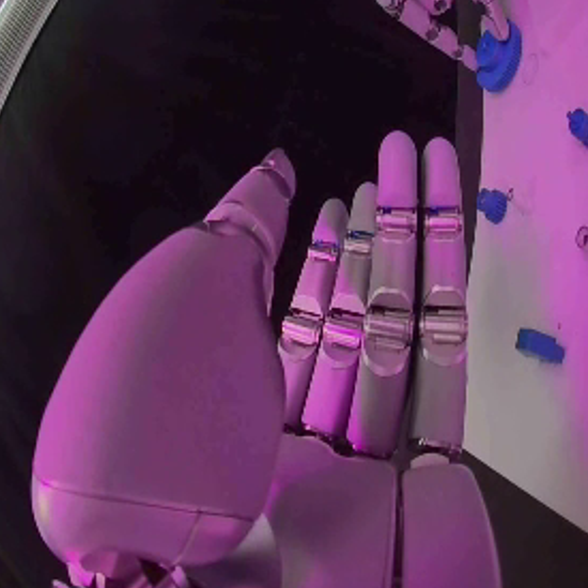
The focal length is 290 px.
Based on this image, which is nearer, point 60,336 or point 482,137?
point 482,137

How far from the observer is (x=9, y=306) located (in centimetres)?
58.7

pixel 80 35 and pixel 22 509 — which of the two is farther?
pixel 80 35

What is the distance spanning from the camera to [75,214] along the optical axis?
0.607 m

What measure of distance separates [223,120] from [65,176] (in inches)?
18.68

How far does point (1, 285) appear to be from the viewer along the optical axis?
0.595m

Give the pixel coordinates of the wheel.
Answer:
[494, 67]

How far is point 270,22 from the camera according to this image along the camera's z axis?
2.069 feet

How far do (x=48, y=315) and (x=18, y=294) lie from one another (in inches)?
5.92

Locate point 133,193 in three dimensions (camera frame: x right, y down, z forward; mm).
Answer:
(-375, -189, 606)

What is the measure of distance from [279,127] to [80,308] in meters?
0.583

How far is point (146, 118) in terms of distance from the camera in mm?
624

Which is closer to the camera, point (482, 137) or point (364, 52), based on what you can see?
point (482, 137)

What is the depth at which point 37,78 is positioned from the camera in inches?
26.42

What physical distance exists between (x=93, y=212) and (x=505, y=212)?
0.788m

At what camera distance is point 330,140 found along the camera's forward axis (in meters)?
0.590

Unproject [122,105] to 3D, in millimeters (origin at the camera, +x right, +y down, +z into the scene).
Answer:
(-450, -406, 632)

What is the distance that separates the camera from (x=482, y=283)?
0.225 metres
